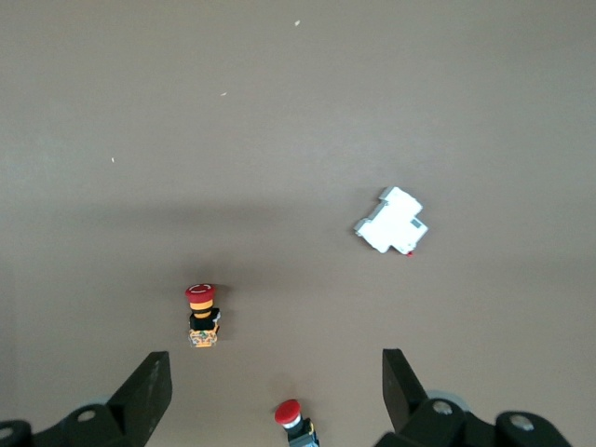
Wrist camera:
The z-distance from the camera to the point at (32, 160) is 18.2 inches.
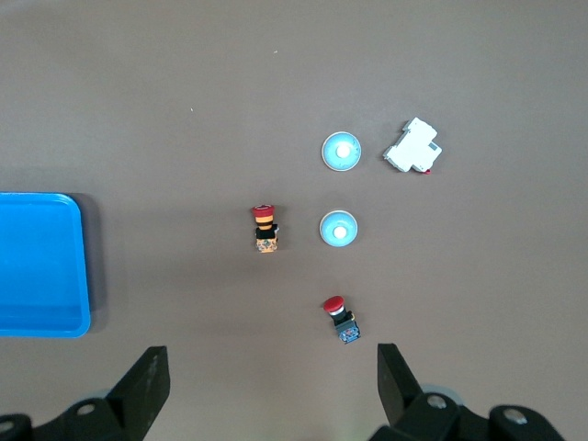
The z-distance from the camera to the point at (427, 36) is 22.0 inches.
